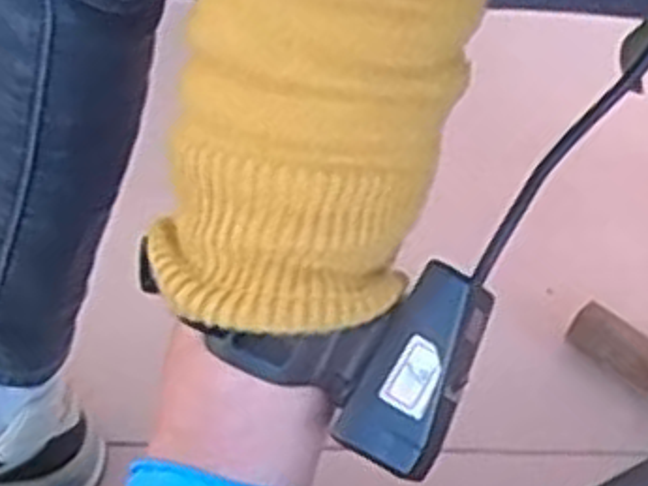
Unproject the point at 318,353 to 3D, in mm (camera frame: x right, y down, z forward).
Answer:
(-2, 37, 390)

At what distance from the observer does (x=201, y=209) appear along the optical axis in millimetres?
378

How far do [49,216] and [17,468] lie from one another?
19.0cm

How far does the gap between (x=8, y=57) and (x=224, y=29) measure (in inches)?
5.25

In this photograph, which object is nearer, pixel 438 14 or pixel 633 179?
pixel 438 14

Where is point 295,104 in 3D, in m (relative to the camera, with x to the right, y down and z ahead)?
(-0.009, -0.043, 0.357)

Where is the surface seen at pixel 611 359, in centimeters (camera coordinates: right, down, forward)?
(18.1, 7.4, 73.9)

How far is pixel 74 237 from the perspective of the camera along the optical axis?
1.825 feet

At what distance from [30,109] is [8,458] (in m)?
0.25

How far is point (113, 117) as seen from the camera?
0.52 metres

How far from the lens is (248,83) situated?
14.18 inches

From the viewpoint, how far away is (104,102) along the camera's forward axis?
0.50 metres

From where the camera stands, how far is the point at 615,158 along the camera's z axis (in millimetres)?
831

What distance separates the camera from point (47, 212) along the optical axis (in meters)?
0.53

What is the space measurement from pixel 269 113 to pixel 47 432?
356 mm

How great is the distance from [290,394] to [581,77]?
515 millimetres

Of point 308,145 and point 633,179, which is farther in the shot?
point 633,179

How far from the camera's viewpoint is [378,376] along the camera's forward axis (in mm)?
385

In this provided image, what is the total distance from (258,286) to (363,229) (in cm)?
3.9

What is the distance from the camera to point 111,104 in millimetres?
509

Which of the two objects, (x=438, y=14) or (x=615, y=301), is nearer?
(x=438, y=14)
